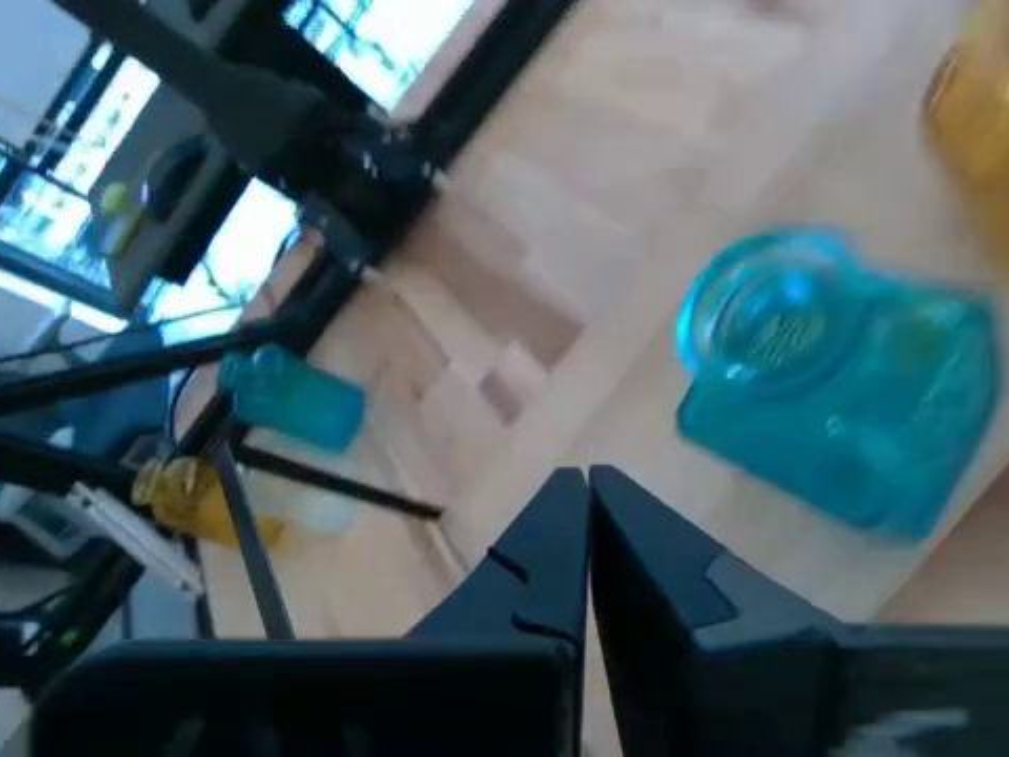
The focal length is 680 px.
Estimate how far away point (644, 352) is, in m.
0.346
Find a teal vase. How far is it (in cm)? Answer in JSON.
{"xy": [841, 400], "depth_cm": 18.5}
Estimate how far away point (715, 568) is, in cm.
7.0
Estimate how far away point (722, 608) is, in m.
0.062
